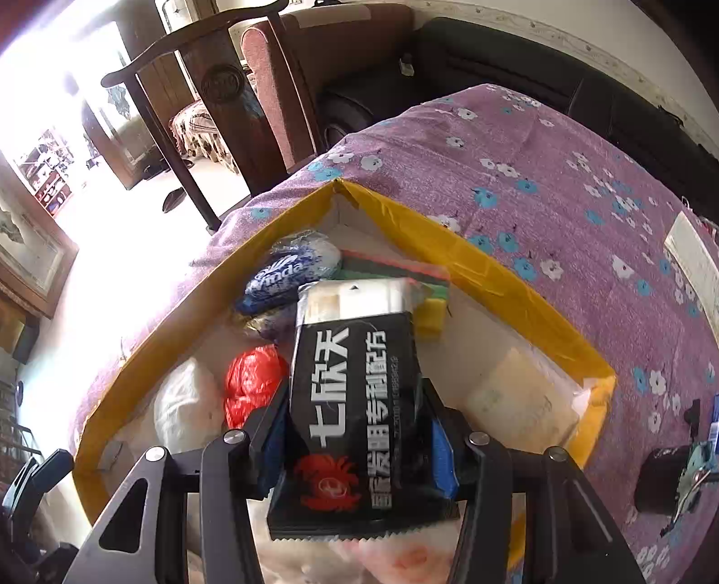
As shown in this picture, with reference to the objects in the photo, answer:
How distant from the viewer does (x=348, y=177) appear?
238 millimetres

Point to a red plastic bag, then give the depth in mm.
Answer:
(255, 384), 125 mm

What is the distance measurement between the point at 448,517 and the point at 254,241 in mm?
178

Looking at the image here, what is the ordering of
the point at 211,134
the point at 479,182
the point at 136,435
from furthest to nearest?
1. the point at 211,134
2. the point at 479,182
3. the point at 136,435

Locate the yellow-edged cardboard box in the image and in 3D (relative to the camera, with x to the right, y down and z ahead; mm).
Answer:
(495,271), at (77, -13, 144)

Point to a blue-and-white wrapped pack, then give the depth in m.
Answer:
(287, 271), 0.153 m

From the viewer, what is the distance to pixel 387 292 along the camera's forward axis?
0.396 feet

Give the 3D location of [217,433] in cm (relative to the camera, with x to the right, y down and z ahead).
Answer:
(-8.2, 8.0, 12.9)

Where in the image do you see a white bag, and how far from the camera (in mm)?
(187, 407), 120 mm

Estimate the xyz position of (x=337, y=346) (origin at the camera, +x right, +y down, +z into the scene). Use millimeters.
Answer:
(-8, 20, 103)

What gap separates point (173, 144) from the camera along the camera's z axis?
0.435 meters

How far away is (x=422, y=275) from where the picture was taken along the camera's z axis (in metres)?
0.163

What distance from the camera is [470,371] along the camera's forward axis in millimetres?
144

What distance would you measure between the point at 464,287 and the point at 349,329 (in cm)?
9.4

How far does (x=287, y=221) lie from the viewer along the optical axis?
0.177m

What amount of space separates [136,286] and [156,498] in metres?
1.695

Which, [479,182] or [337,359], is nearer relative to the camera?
[337,359]

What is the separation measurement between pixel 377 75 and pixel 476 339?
4.449 feet

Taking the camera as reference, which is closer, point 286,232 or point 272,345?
point 272,345

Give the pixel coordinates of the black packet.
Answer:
[354,398]

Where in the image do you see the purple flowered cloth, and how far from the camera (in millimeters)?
(563,171), 251 millimeters

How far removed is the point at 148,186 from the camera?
5.859 feet

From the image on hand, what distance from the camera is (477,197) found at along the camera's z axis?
0.700ft
